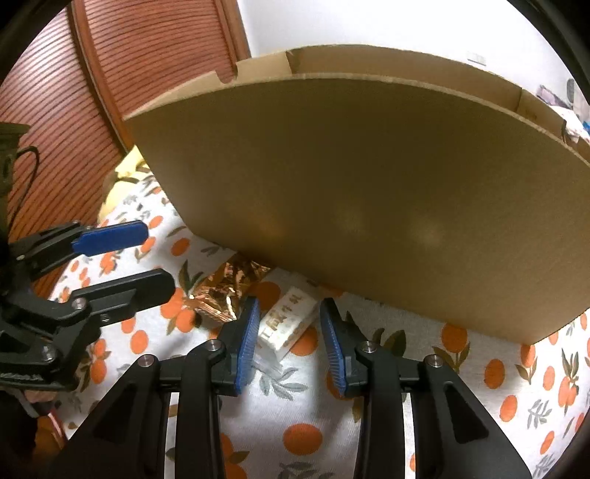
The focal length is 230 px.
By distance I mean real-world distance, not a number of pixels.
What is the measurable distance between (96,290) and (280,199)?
0.093 m

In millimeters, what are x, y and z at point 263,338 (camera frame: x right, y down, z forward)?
(-15, 53, 121)

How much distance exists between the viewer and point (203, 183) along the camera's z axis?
116mm

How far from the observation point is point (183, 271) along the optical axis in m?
0.179

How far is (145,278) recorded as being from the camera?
0.089 metres

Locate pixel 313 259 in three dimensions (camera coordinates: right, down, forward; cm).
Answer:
(1.4, 0.9, 12.8)

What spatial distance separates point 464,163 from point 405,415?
0.414ft

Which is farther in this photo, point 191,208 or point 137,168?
point 137,168

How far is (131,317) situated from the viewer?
80mm

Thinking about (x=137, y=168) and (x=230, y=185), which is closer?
(x=230, y=185)

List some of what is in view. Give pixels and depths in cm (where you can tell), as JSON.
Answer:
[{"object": "white wrapped snack", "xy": [285, 324], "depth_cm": 12.4}, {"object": "wooden slatted panel", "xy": [147, 55]}]

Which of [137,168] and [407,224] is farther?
[137,168]

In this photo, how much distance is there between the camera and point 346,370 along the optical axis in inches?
2.72

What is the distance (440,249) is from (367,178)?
40mm

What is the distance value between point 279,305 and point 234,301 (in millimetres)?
29

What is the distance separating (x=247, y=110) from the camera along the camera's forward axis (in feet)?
0.211

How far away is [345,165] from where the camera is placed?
66 millimetres

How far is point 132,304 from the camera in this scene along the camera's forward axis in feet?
0.262
